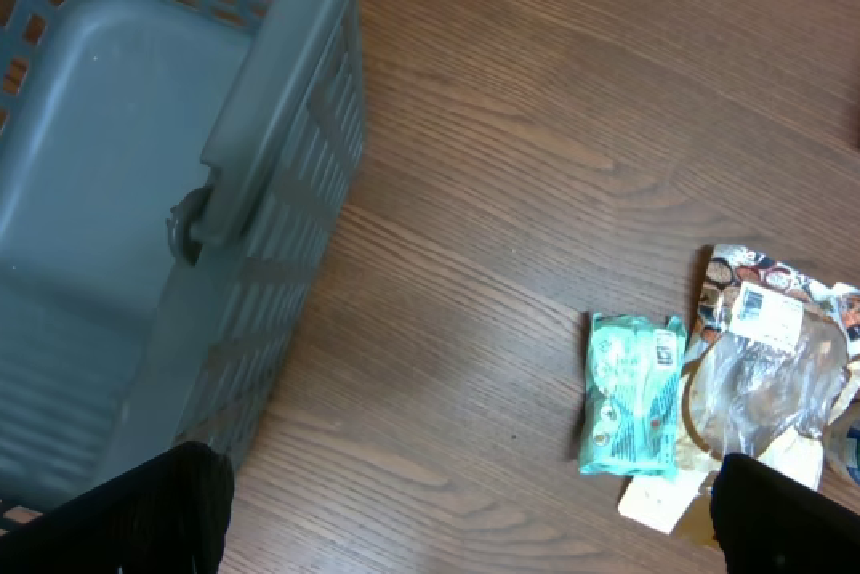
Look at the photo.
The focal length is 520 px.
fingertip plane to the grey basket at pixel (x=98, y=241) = 0.280 meters
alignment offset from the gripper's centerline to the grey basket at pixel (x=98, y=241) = Left 0.267 meters, then down 0.061 meters
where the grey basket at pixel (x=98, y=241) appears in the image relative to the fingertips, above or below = Above
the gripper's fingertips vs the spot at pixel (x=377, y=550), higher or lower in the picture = Higher
